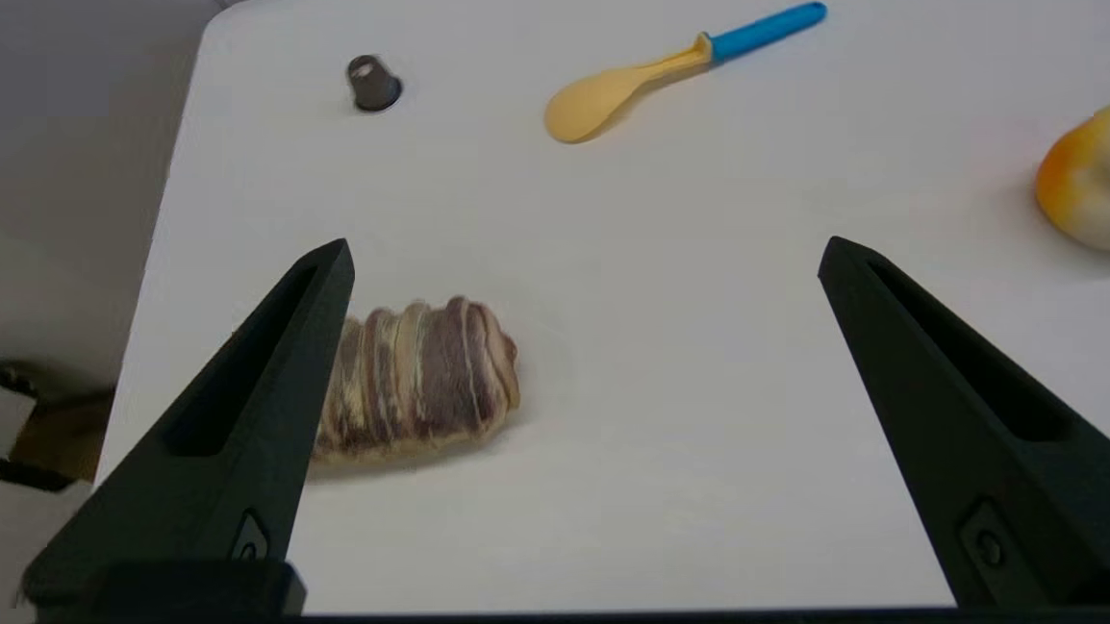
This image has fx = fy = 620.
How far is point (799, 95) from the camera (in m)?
0.338
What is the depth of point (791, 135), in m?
0.326
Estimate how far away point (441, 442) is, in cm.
26.6
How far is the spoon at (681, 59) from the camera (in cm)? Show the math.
Real size ≈ 14.2 cm
Opposite edges: (546, 127), (764, 18)
Size in pixels = √((764 - 546)² + (127 - 18)²) = 244 px
Distance from the camera = focal length × real size / size in pixels = 620 × 14.2 / 244 = 36.1 cm
